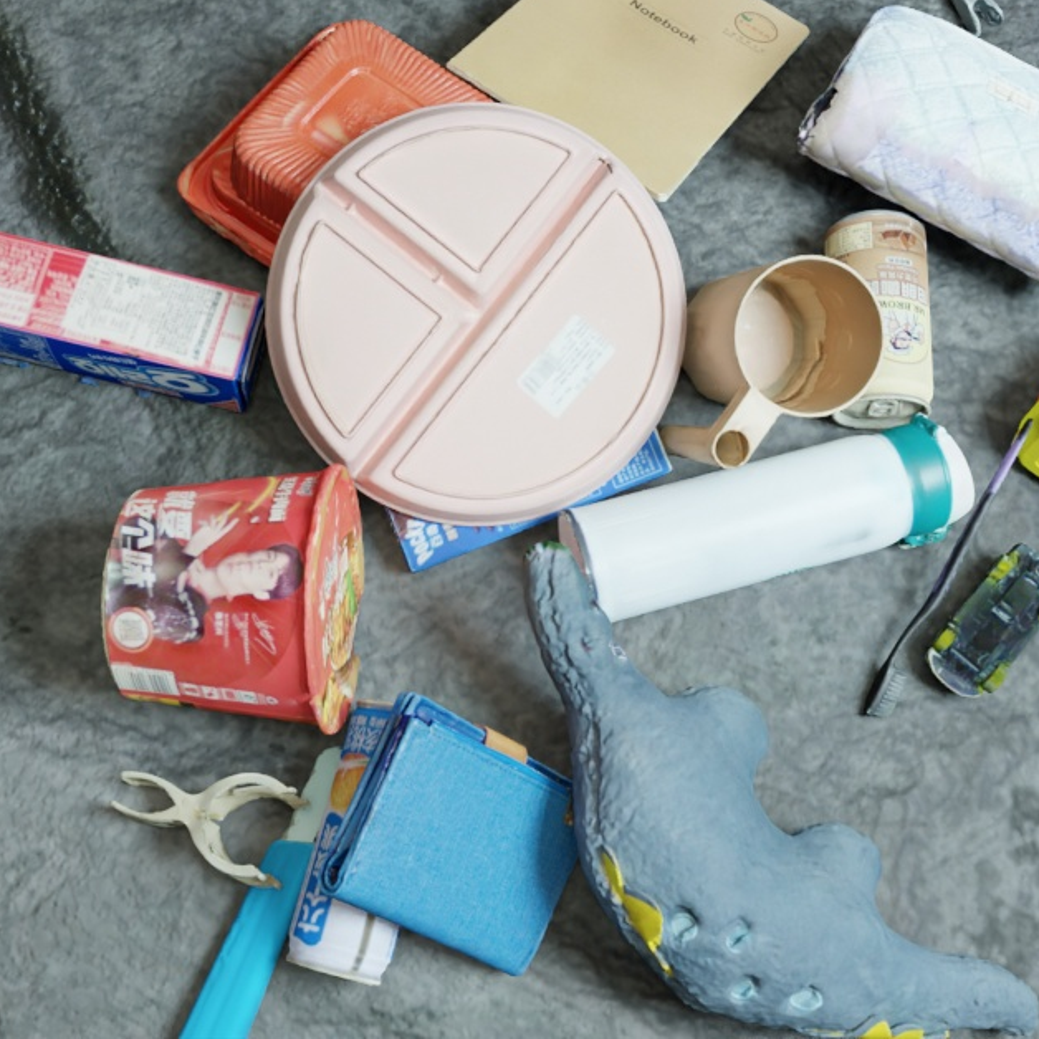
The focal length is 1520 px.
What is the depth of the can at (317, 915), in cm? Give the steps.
Opposite edges: (389, 704), (313, 971)
Physical span parallel to the image plane ≈ 14.2 cm
Apparent span = √((389 − 313)² + (971 − 704)²) = 278 px
Depth = focal length × physical span / apparent span = 1520 × 14.2 / 278 = 77.6 cm
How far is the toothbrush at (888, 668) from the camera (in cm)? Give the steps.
Opposite edges: (1023, 418), (875, 717)
Physical span parallel to the image plane ≈ 18.4 cm
Apparent span = √((1023 − 875)² + (717 − 418)²) = 334 px
Depth = focal length × physical span / apparent span = 1520 × 18.4 / 334 = 83.7 cm
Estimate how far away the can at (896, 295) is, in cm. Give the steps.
Opposite edges: (873, 209), (882, 429)
Physical span parallel to the image plane ≈ 12.7 cm
Apparent span = √((882 − 873)² + (429 − 209)²) = 220 px
Depth = focal length × physical span / apparent span = 1520 × 12.7 / 220 = 87.7 cm
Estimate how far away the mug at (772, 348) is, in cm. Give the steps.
Opposite edges: (685, 360), (880, 360)
Physical span parallel to the image plane ≈ 10.7 cm
Apparent span = 880 − 685 = 195 px
Depth = focal length × physical span / apparent span = 1520 × 10.7 / 195 = 83.4 cm
